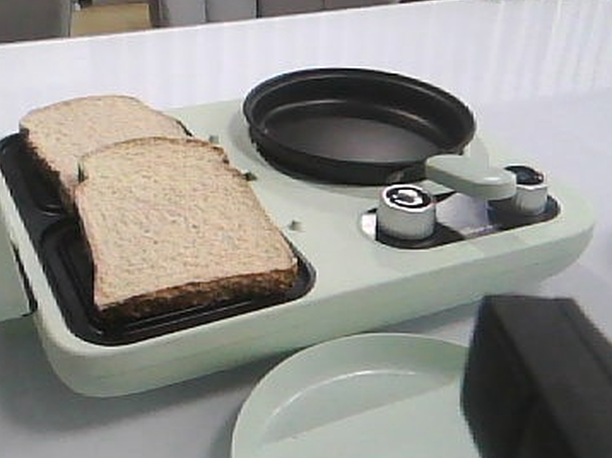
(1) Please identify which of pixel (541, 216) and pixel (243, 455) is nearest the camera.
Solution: pixel (243, 455)
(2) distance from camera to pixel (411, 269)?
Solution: 0.473 m
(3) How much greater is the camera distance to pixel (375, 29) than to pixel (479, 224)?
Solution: 0.488 m
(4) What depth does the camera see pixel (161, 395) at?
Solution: 0.455 m
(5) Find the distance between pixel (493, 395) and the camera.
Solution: 0.105 m
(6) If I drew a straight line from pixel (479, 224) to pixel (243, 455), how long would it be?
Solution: 0.204 m
